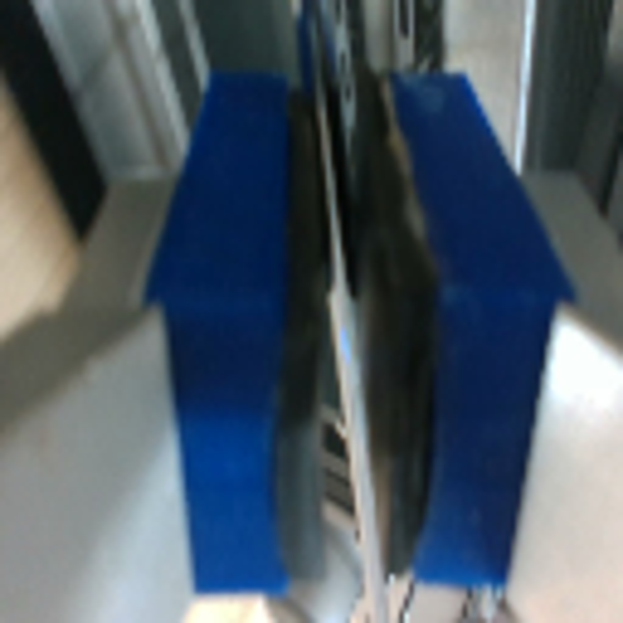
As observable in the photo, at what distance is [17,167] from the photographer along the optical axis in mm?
145

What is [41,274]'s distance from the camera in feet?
0.512

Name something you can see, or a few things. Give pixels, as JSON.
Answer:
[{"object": "tray", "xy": [352, 411]}]

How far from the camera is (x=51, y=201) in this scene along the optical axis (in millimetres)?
154
